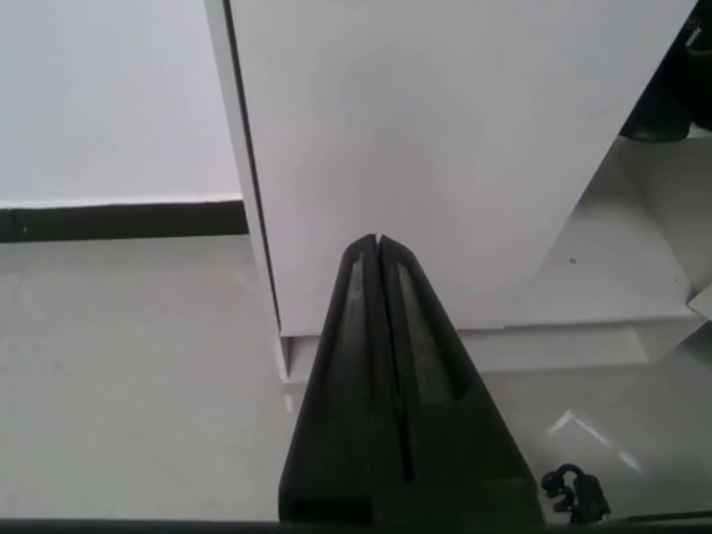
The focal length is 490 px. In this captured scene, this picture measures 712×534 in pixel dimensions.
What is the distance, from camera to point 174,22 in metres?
0.442

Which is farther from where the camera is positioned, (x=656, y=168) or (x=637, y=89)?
(x=656, y=168)

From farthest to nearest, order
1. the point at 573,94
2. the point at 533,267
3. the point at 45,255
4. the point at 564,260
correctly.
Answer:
1. the point at 45,255
2. the point at 564,260
3. the point at 533,267
4. the point at 573,94

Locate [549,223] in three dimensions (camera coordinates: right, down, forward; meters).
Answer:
(0.136, -0.031, 0.350)

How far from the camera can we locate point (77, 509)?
460 mm

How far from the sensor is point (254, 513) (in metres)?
0.473

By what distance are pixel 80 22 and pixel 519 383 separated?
0.584 meters

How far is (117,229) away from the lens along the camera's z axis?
2.049 ft

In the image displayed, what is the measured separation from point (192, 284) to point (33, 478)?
0.867ft

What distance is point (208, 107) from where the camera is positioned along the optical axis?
20.12 inches

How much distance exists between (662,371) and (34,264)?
795 millimetres

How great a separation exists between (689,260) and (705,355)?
19.3cm

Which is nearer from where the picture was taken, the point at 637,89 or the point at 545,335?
the point at 637,89

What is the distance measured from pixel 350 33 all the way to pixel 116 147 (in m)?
0.409

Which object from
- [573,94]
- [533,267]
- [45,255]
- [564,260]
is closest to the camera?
[573,94]

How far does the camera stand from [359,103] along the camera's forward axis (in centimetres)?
25.9

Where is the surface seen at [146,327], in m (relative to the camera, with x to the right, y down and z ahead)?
(-0.254, 0.073, 0.574)

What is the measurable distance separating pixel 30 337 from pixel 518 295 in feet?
1.789

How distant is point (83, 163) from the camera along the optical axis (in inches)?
21.59

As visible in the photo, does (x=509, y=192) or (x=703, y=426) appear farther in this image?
(x=703, y=426)

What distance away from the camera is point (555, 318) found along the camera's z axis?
47.5 centimetres

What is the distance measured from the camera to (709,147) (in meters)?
0.454

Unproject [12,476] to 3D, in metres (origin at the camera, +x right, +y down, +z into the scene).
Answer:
(-0.350, 0.214, 0.473)
